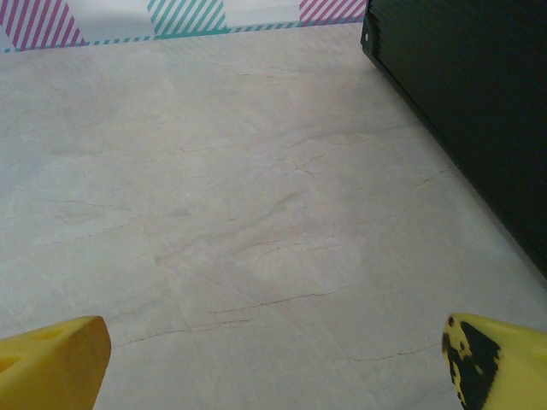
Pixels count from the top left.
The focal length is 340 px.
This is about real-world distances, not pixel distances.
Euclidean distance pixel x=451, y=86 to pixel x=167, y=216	18.7 centimeters
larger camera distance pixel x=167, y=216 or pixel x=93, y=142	Pixel x=93, y=142
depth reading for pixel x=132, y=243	19.9 centimeters
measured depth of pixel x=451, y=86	19.5 centimeters
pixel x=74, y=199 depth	22.5 centimeters
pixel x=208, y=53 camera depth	34.5 centimeters
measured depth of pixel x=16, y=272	19.1 centimeters
